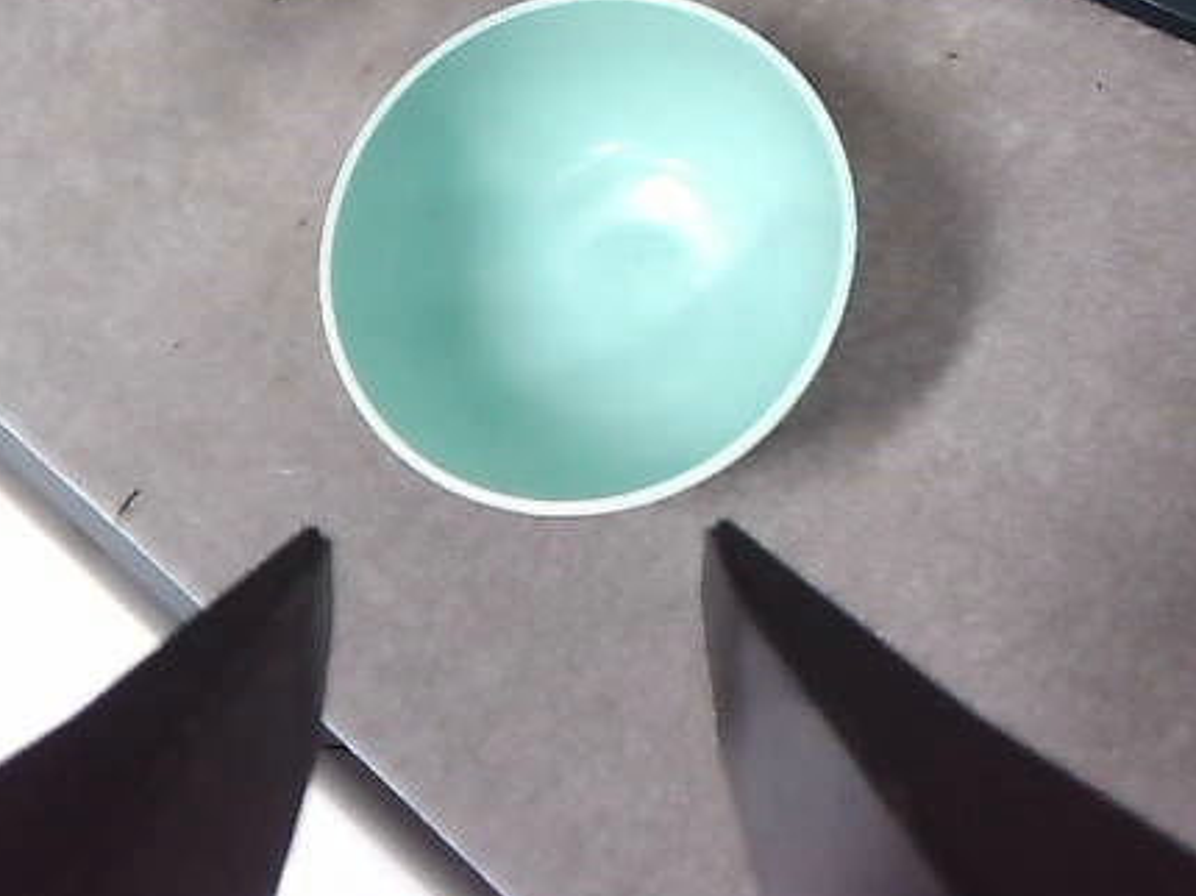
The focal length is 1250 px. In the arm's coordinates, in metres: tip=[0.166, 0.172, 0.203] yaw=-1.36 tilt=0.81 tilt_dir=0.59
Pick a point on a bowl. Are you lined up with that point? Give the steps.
Bowl: at (588, 251)
Going straight down, the gripper lands at: (807, 677)
Offset right in the image ~ -0.048 m
Offset up in the image ~ 0.106 m
Image right, in the arm's axes = (cos(yaw), sin(yaw)) = (cos(-1.36), sin(-1.36)) = (0.209, -0.978)
Image up, in the arm's axes = (-sin(yaw), cos(yaw)) = (0.978, 0.209)
Move = offset right * image right + offset up * image up = -0.048 * (0.209, -0.978) + 0.106 * (0.978, 0.209) = (0.094, 0.069) m
Target = tip + move = (0.166, 0.172) + (0.094, 0.069) = (0.260, 0.241) m
Distance to move = sqrt(0.094**2 + 0.069**2) = 0.117 m
Lined up (within 0.02 m)? 0.117 >= 0.02, so no
